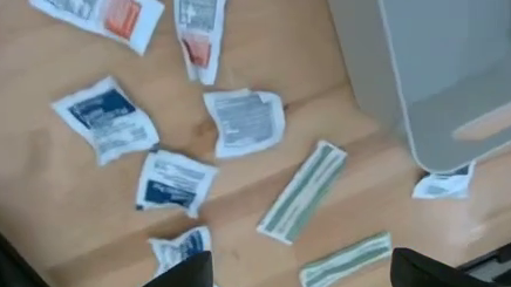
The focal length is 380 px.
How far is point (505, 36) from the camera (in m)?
0.271
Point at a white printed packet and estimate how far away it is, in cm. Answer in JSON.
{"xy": [99, 111], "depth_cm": 22.8}
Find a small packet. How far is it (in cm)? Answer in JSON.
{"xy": [176, 179], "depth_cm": 26.2}
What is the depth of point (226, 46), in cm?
23.1
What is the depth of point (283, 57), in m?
0.243
